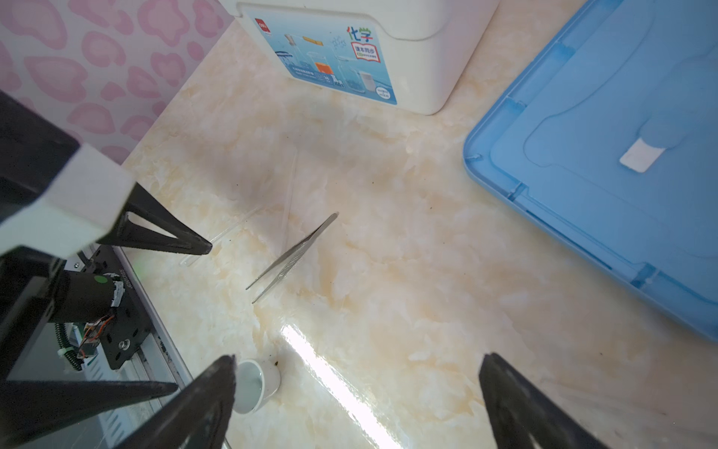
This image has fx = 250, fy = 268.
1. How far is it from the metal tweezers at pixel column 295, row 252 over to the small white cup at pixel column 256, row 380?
129 mm or so.
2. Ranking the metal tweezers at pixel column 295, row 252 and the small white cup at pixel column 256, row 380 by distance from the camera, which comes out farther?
The metal tweezers are the more distant one.
